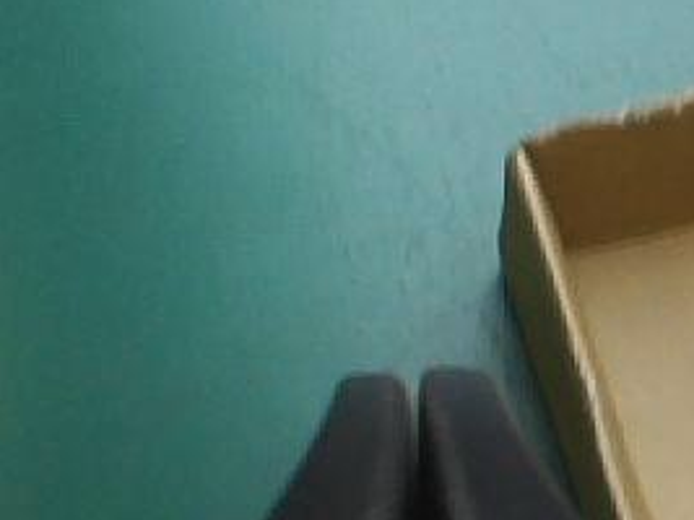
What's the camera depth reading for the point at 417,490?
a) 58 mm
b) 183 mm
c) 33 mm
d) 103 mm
d) 103 mm
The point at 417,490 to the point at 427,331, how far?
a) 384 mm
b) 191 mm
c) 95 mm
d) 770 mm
a) 384 mm
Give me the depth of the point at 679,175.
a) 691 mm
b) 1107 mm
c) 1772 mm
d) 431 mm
d) 431 mm
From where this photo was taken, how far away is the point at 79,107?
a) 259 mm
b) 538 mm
b) 538 mm
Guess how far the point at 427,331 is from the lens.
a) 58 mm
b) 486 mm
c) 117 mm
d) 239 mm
b) 486 mm
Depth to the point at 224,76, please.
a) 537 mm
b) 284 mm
a) 537 mm
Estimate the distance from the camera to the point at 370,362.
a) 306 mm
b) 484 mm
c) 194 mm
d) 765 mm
b) 484 mm
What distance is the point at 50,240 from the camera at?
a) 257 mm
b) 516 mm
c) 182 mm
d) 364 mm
b) 516 mm
